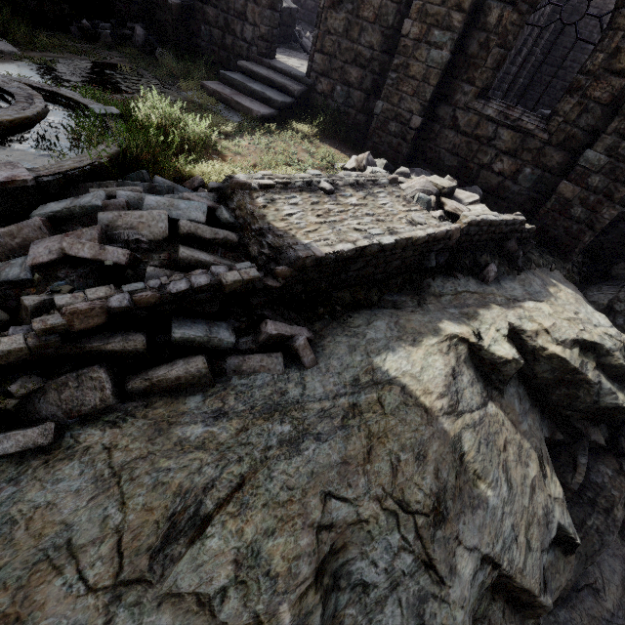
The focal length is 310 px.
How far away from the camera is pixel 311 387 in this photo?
11.4ft

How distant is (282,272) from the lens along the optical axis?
11.7 feet

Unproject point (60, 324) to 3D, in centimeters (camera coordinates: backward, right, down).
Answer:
(-250, -202, 10)

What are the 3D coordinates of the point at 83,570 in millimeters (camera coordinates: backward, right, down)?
(-2014, -1476, 1664)

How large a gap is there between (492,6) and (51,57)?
10.9 metres

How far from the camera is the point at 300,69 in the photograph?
1023cm

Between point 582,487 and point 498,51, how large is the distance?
31.5ft

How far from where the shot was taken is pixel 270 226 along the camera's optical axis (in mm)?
4227

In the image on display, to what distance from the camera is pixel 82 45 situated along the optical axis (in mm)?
9758

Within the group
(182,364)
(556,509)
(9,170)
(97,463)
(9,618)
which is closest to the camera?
(9,618)

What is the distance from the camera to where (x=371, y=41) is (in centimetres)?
823

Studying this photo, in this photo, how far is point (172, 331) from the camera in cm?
297

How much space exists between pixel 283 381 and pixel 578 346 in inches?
218

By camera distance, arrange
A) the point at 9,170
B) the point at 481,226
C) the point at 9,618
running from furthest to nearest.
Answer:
the point at 481,226
the point at 9,170
the point at 9,618

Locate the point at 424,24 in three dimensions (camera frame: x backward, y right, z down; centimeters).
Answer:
(-721, 258, -663)

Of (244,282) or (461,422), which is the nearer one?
(244,282)

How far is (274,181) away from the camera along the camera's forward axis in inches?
187

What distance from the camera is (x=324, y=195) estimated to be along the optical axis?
509 centimetres

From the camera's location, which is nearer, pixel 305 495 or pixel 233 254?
pixel 305 495

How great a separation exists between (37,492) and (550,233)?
10.1m

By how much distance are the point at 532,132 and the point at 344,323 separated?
22.9ft

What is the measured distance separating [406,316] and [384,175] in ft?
10.3

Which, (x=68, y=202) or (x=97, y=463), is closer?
(x=97, y=463)
